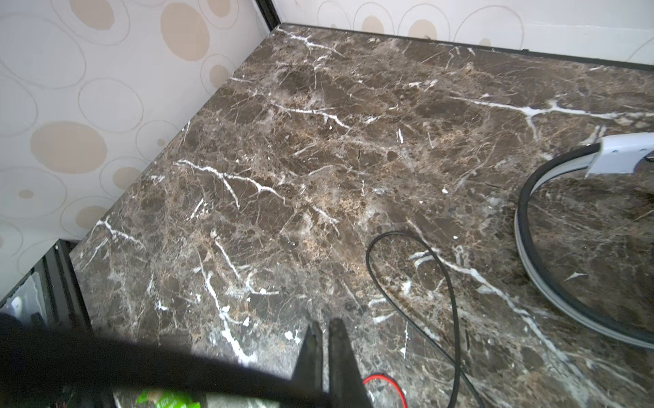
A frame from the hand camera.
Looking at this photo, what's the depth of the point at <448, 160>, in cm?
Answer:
It's about 30.2 centimetres away.
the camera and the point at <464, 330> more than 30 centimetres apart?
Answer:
No.
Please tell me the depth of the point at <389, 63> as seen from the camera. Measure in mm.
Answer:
Around 415 millimetres.
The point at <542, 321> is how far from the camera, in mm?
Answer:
I'd estimate 209 millimetres.
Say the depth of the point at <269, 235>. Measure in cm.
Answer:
Its depth is about 34.1 centimetres.
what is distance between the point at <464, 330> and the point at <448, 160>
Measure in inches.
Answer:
I get 7.4 inches.
